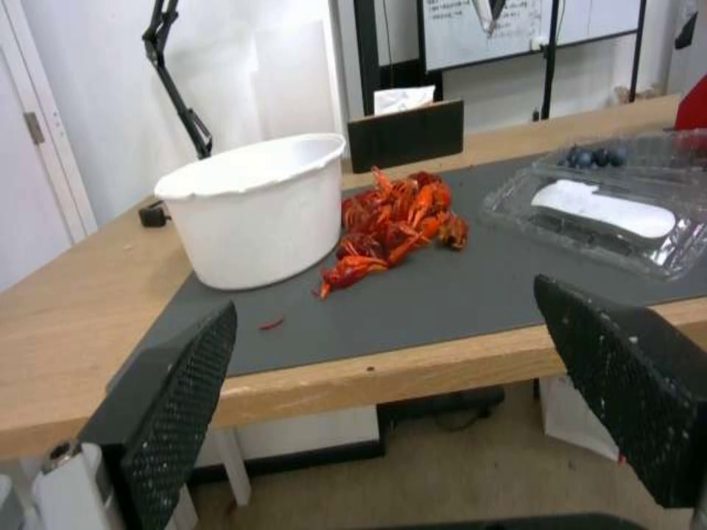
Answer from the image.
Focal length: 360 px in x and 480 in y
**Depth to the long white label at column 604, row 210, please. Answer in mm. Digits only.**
344

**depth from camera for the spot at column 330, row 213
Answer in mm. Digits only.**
404

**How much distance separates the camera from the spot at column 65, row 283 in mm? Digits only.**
501

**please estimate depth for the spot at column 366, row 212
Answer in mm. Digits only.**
439

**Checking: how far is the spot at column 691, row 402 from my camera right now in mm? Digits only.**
65

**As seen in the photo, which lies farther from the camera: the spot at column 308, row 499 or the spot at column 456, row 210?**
spot at column 308, row 499

